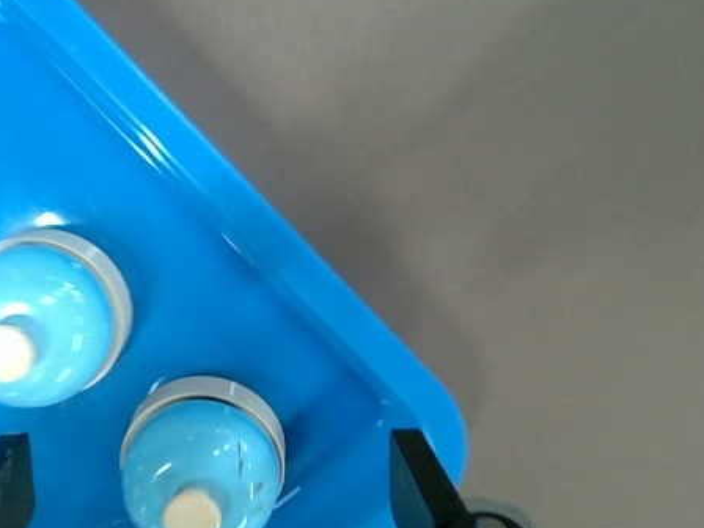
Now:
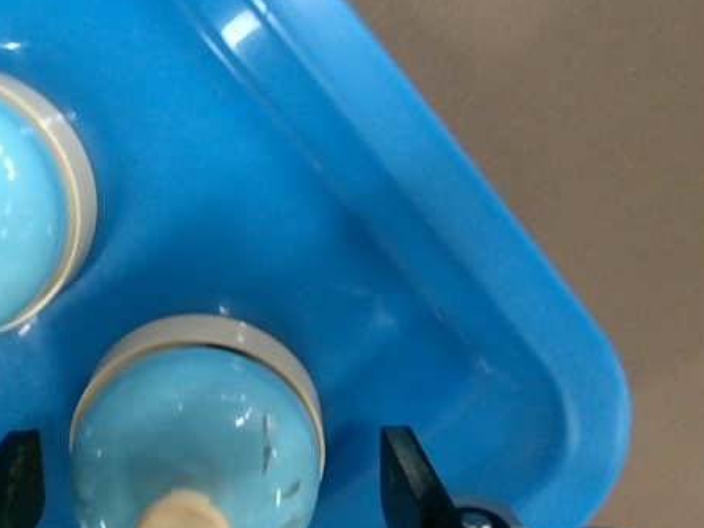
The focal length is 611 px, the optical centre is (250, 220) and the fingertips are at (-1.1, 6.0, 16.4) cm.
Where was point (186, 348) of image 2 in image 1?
[194, 400]
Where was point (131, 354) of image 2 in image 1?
[159, 404]
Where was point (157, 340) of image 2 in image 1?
[176, 395]
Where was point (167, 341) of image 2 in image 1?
[182, 396]
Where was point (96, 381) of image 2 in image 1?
[137, 421]
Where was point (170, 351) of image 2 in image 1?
[183, 402]
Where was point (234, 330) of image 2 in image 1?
[227, 387]
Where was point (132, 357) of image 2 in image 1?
[160, 406]
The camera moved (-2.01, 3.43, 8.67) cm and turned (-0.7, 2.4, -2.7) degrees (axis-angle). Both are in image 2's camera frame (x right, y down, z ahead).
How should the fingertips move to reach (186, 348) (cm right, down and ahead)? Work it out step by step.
Match in image 1: (194, 400)
Lens distortion: small
Without the rotation = (194, 400) rotated by (0.7, -2.4, 2.7) degrees = (160, 389)
Shift in y = 389 - 348 = 41 px
Pixels from centre = 389 - 220 = 169 px
Depth = (focal length × move down - pixels from centre × move ahead) / shift = (611 × 3.43 - 169 × 8.67) / 41 = (2095.73 - 1465.23) / 41 = 630.5 / 41 = 15.4 cm
Right of the camera = (x - centre x) × depth / focal length = (186 - 250) × 15.4 / 611 = -1.6 cm
Down from the camera = (y - centre y) × depth / focal length = (348 - 220) × 15.4 / 611 = 3.2 cm
From the fingertips = (right, down, depth) - fingertips = (-1.6, 3.2, 15.4) - (-1.1, 6.0, 16.4) = (-0.5, -2.8, -1.0) cm
Between the fingers? no
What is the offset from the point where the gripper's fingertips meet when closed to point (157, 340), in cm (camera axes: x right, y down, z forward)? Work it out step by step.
Match in image 1: (176, 395)
Lens distortion: small
Without the rotation = (176, 395) rotated by (0.7, -2.4, 2.7) degrees = (142, 384)
Shift in y = 384 - 340 = 44 px
Pixels from centre = 384 - 220 = 164 px
Depth = (focal length × move down - pixels from centre × move ahead) / shift = (611 × 3.43 - 164 × 8.67) / 44 = (2095.73 - 1421.88) / 44 = 673.85 / 44 = 15.3 cm
Right of the camera = (x - centre x) × depth / focal length = (157 - 250) × 15.3 / 611 = -2.3 cm
Down from the camera = (y - centre y) × depth / focal length = (340 - 220) × 15.3 / 611 = 3.0 cm
From the fingertips = (right, down, depth) - fingertips = (-2.3, 3.0, 15.3) - (-1.1, 6.0, 16.4) = (-1.2, -3.0, -1.1) cm
Between the fingers? no
